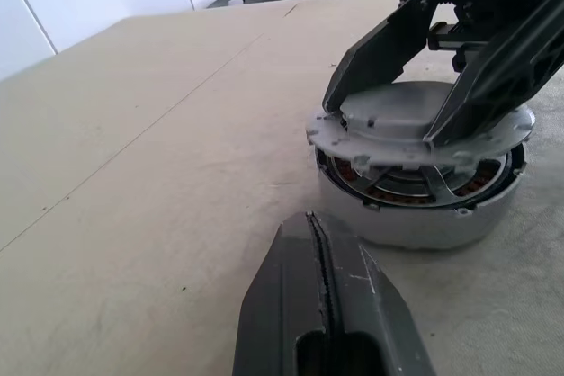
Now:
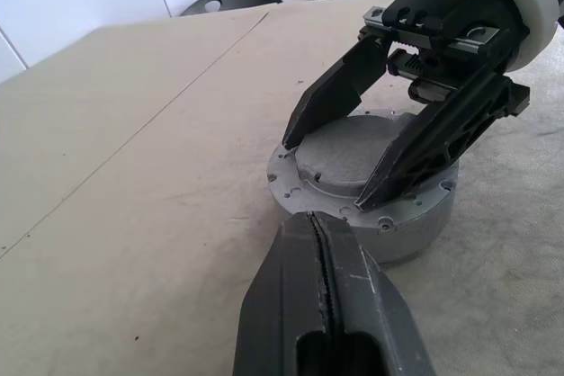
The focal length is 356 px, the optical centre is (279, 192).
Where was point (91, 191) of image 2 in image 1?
[128, 159]
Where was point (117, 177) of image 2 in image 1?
[153, 148]
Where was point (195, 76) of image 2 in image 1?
[226, 60]
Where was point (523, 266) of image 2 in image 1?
out of view
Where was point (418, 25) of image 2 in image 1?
out of view
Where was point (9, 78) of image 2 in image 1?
[39, 62]
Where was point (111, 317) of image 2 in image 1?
[155, 270]
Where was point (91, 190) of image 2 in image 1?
[128, 158]
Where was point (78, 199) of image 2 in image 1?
[115, 166]
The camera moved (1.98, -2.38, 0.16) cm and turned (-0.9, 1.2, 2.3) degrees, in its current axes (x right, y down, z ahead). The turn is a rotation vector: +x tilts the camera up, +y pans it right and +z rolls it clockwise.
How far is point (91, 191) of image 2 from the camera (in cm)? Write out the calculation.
Match in image 1: (128, 159)
Lens distortion: small
With the camera's turn undone = (128, 159) rotated by (0.9, -1.2, -2.3) degrees = (118, 159)
Shift in y = 159 - 191 = -32 px
Pixels from centre = 159 - 192 = -33 px
Depth = (focal length · move down - pixels from centre · move ahead) / shift = (356 · (-2.38) - (-33) · 0.16) / (-32) = (-847.28 - (-5.28)) / (-32) = -842 / (-32) = 26.3 cm
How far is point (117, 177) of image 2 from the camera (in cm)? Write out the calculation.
Match in image 1: (153, 148)
Lens distortion: small
With the camera's turn undone = (153, 148) rotated by (0.9, -1.2, -2.3) degrees = (142, 147)
Shift in y = 147 - 177 = -30 px
Pixels from centre = 147 - 192 = -45 px
Depth = (focal length · move down - pixels from centre · move ahead) / shift = (356 · (-2.38) - (-45) · 0.16) / (-30) = (-847.28 - (-7.2)) / (-30) = -840.08 / (-30) = 28.0 cm
